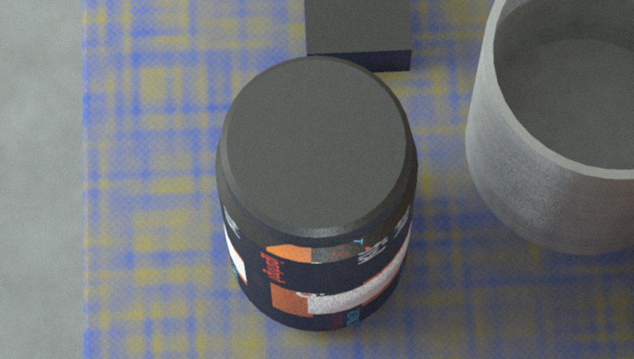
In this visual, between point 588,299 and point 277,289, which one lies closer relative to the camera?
point 277,289

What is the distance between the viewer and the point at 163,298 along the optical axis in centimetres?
65.5

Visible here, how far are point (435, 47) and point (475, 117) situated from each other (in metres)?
0.059

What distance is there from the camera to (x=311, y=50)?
0.661 metres

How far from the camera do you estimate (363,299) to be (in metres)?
0.619

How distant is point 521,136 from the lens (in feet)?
1.917

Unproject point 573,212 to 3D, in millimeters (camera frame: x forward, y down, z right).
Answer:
(617, 11, 82)

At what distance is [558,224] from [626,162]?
0.157 feet

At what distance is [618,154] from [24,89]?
3.277 feet

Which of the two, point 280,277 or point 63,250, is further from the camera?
point 63,250

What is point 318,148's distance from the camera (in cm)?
55.4

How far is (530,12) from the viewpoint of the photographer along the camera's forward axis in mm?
641

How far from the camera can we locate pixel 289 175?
21.71 inches

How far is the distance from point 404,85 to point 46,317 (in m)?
0.906

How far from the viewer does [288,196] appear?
0.549 metres

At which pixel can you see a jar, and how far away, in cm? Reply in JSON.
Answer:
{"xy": [317, 191], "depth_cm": 55.0}

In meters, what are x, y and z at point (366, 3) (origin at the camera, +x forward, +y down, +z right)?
(0.667, -0.061, 0.017)

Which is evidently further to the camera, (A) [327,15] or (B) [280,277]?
(A) [327,15]
